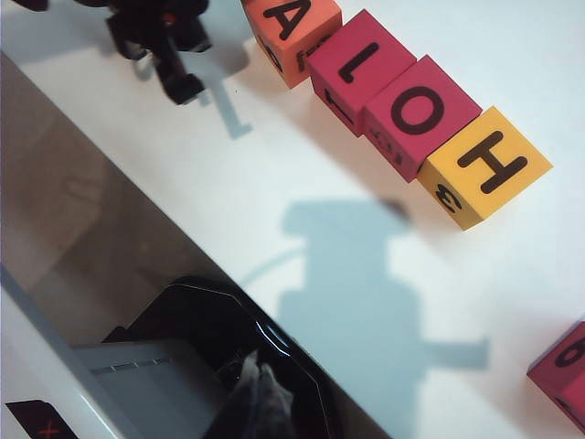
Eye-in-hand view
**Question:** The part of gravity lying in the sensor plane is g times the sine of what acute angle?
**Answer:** 13 degrees.

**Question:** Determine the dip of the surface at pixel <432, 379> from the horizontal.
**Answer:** 0 degrees.

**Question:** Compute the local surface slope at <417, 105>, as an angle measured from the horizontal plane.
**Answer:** 1 degree.

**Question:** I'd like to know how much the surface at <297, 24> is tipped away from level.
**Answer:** 3 degrees.

